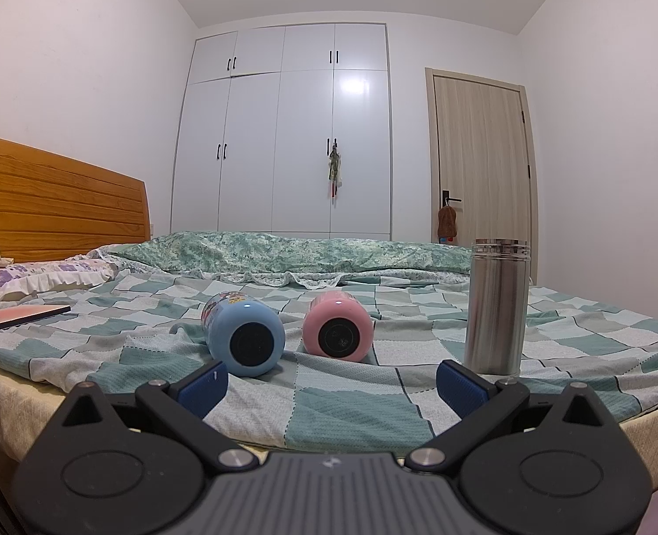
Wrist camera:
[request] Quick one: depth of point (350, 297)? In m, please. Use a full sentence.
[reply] The range from the camera to point (350, 297) is 0.42 meters.
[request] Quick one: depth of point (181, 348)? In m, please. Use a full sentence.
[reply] The range from the camera to point (181, 348) is 0.34 meters.
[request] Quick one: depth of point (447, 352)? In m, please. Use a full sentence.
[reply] The range from the camera to point (447, 352) is 0.40 meters.
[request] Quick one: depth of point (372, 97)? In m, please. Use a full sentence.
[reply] The range from the camera to point (372, 97) is 2.32 meters.
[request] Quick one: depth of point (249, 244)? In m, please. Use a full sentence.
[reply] The range from the camera to point (249, 244) is 1.35 meters.
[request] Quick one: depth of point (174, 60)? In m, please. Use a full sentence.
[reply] The range from the camera to point (174, 60) is 2.14 meters.
